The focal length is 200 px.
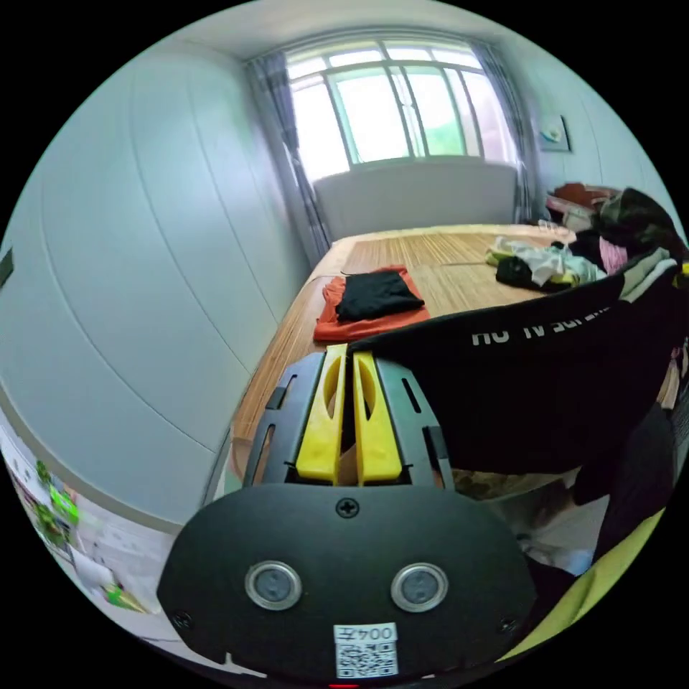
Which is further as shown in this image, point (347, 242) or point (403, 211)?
point (403, 211)

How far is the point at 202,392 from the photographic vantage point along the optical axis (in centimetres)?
93.9

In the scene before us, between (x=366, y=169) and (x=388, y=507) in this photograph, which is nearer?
(x=388, y=507)

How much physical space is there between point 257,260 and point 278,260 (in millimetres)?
329

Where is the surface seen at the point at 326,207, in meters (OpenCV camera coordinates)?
(-0.240, -1.649, 1.982)

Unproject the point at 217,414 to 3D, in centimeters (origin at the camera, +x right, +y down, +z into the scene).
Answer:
(-76.8, 38.0, 102.3)

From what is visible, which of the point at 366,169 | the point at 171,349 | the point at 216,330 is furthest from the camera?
the point at 366,169

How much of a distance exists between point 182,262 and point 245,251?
0.590 meters

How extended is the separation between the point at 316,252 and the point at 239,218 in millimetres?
1199

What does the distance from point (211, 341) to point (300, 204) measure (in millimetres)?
1863

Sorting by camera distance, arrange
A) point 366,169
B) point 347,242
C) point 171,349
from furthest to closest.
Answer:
point 366,169 > point 347,242 > point 171,349

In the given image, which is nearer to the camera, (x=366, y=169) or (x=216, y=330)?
(x=216, y=330)

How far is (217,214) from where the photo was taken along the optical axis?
1008 millimetres

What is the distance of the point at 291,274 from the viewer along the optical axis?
6.611 feet

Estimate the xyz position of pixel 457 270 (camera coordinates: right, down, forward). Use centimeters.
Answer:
(45.6, -32.8, 72.5)

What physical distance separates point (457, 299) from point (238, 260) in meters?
1.406

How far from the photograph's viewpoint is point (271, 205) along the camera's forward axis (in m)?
1.617

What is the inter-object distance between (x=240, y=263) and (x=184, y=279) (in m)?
0.517

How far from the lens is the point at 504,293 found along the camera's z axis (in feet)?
1.793

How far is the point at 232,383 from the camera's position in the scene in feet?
3.857

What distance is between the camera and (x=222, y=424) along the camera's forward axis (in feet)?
3.411

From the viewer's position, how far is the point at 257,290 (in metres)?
1.470

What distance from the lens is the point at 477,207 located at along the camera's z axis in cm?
168.4
